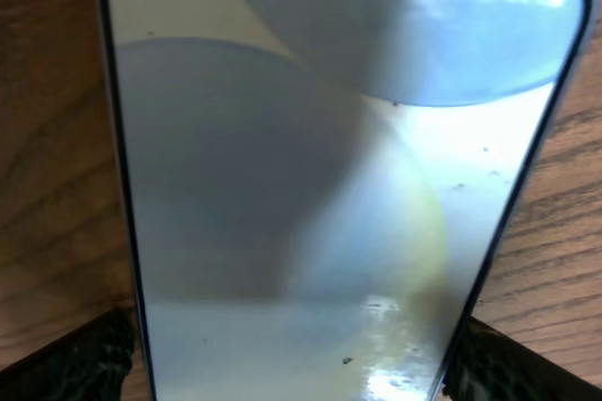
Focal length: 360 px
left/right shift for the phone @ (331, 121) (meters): 0.008 to the right
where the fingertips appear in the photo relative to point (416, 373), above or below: above
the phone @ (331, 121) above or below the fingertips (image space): above
